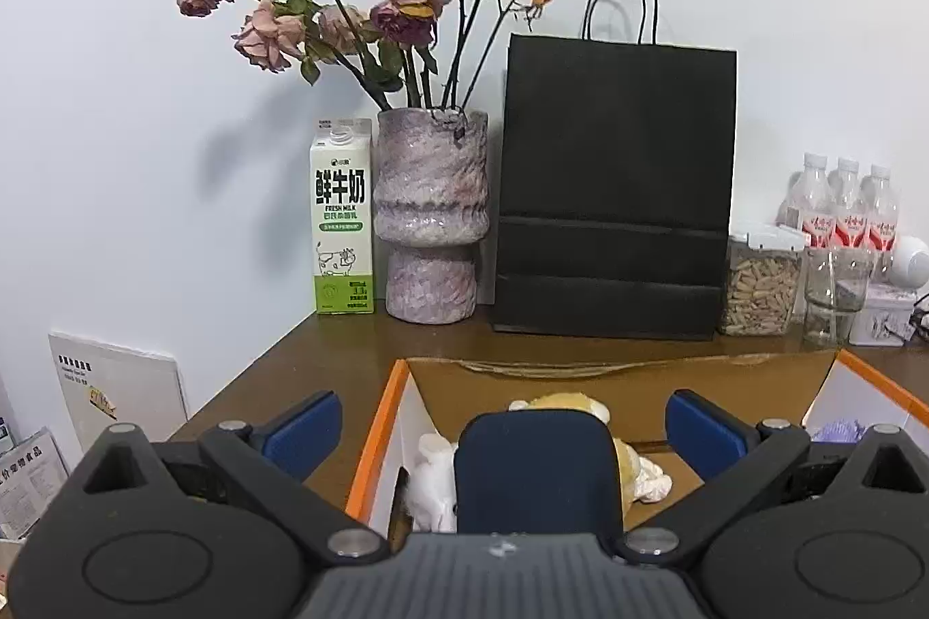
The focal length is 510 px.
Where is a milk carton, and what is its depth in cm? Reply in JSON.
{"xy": [342, 221], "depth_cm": 57.3}
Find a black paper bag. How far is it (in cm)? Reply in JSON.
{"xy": [611, 194], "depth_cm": 53.2}
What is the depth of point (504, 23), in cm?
58.7
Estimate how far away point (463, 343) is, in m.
0.536
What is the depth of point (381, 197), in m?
0.553
